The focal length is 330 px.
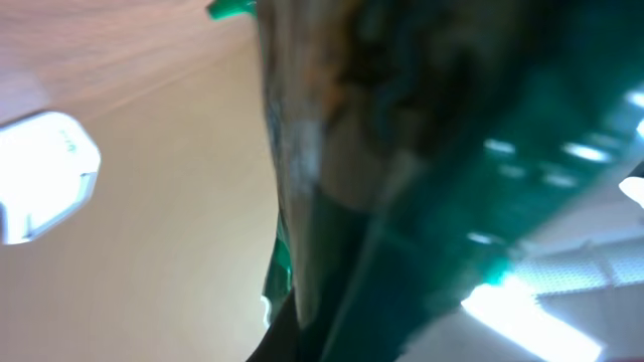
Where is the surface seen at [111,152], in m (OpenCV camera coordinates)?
(-0.321, -0.042, 0.501)

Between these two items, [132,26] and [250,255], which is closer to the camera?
[132,26]

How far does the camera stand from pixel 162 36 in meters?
0.308

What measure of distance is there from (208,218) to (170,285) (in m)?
0.139

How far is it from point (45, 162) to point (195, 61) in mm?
336

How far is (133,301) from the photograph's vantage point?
0.465 meters

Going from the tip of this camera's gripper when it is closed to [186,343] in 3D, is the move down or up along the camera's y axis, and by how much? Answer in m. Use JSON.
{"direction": "down", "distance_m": 0.223}

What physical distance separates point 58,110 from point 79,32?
0.601 ft

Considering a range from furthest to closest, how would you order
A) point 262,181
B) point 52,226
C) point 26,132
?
point 262,181
point 52,226
point 26,132

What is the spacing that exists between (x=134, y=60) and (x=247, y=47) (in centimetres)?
55.2

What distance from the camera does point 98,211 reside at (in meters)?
0.462

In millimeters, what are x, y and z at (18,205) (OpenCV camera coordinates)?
(-266, 23, 286)

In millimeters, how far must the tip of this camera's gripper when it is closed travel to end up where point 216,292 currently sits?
549

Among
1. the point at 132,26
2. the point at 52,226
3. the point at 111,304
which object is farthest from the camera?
the point at 111,304

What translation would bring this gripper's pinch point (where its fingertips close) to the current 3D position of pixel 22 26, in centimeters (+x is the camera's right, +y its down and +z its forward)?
(-14.4, -11.0, 6.3)

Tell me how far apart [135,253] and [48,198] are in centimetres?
19.0

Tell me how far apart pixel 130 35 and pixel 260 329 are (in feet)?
1.845

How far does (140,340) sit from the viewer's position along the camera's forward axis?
18.02 inches

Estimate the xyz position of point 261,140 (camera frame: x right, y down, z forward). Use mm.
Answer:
(-145, -99, 817)

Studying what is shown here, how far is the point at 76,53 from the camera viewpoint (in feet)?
0.743

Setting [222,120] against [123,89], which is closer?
[123,89]

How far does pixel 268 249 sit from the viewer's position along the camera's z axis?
28.48 inches

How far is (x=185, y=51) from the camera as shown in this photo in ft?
1.444

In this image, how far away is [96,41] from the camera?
0.227 m

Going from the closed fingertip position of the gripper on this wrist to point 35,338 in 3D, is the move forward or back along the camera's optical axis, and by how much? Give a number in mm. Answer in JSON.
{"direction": "forward", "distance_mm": 276}

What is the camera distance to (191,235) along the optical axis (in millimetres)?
575

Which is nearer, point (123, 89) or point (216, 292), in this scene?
point (123, 89)
